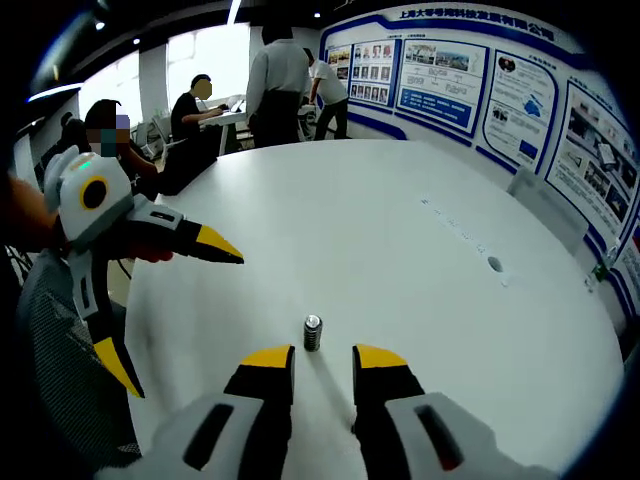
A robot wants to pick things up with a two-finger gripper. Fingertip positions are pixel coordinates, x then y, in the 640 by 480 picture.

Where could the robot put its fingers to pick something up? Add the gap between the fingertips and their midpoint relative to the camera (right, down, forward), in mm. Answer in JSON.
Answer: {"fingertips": [[293, 334], [332, 337]], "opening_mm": 36, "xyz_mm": [-10, 80, 179]}

